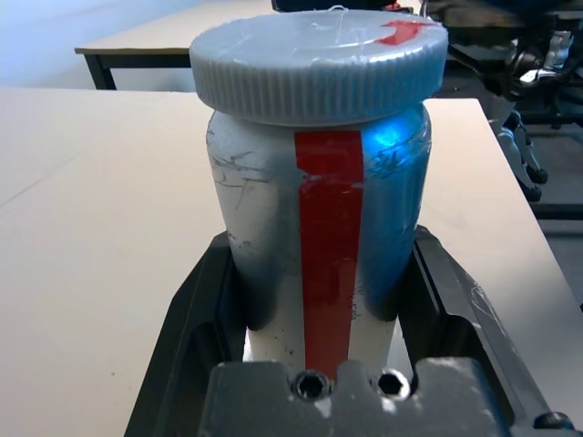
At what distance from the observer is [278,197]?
0.073m

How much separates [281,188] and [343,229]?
1.6cm

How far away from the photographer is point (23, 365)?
25.4 cm

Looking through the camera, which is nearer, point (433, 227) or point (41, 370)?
point (41, 370)

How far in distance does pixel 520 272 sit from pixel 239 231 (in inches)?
12.73

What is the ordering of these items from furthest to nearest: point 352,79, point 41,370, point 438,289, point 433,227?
point 433,227
point 41,370
point 438,289
point 352,79

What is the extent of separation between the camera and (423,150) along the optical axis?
77 millimetres

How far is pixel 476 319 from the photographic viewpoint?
0.247 feet

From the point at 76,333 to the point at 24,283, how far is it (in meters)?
0.090

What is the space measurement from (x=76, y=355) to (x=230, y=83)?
0.276m

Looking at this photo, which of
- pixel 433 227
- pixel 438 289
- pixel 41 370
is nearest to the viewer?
pixel 438 289

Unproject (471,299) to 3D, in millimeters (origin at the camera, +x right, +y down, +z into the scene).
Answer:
(39, 17, 80)

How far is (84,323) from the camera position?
0.283 metres

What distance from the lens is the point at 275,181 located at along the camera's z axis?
0.072 m

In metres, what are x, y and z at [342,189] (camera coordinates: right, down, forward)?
(0.009, -0.006, 0.071)

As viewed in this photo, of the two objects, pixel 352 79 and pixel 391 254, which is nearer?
pixel 352 79

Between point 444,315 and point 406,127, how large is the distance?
0.041 metres

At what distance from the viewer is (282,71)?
60mm

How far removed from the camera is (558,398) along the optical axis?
231 mm

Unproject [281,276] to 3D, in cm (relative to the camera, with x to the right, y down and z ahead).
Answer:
(-0.3, 1.3, 8.6)

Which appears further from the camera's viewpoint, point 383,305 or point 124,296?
point 124,296

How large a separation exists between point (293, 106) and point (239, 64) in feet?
0.040

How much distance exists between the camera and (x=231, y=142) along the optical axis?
0.074m
